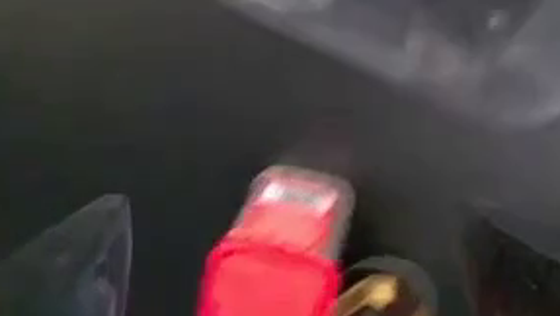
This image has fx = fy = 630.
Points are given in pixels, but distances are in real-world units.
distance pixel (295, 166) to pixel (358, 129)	37mm.
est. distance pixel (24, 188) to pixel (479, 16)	258mm.
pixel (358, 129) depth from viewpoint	307mm.
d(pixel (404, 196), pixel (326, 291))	79mm.
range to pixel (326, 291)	257mm.
